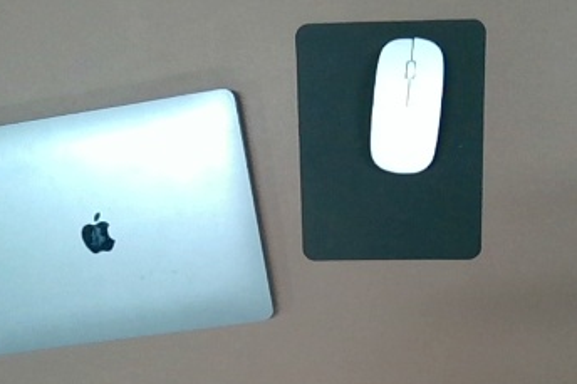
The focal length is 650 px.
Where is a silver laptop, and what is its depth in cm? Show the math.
Position in the image: (91, 227)
Endpoints: (75, 115), (112, 338)
Apparent size = sqrt((112 - 75)**2 + (338 - 115)**2) = 226 px
Real size ~ 20.9 cm
Depth = focal length * real size / apparent size = 650 * 20.9 / 226 = 60.1 cm
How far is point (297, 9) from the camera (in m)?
0.558
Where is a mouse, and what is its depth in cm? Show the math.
Position in the image: (408, 93)
Endpoints: (400, 173), (413, 37)
Apparent size = sqrt((413 - 400)**2 + (173 - 37)**2) = 137 px
Real size ~ 11.4 cm
Depth = focal length * real size / apparent size = 650 * 11.4 / 137 = 54.1 cm
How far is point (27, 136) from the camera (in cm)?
58.6
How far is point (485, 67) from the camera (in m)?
0.561
